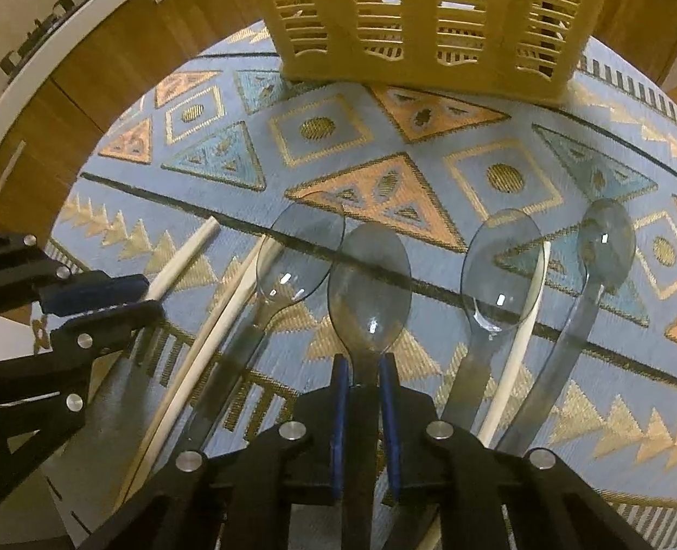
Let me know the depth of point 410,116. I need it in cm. 16.6 centimetres.
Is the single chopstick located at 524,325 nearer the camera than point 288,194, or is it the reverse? The single chopstick located at 524,325 sits closer.
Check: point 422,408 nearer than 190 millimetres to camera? Yep
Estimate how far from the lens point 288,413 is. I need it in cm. I'd say 13.2 centimetres.
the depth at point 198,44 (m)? I'd say 0.542 metres.
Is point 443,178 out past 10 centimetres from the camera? Yep
